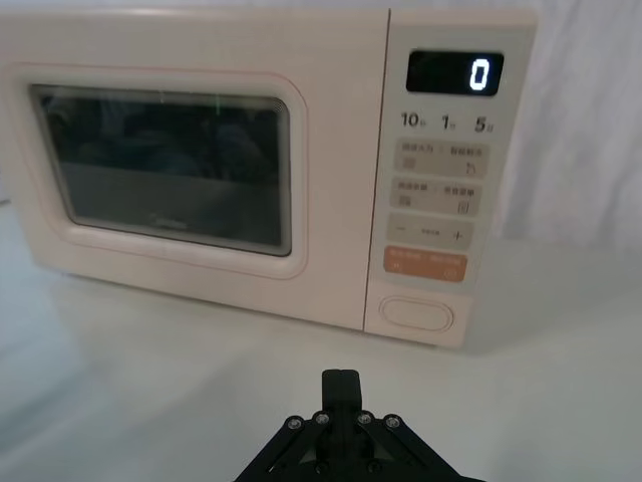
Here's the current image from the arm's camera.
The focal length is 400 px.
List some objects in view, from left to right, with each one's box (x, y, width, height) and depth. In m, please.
1. pink microwave oven: [0, 7, 536, 339], 0.272 m
2. white curtain: [67, 0, 575, 248], 0.536 m

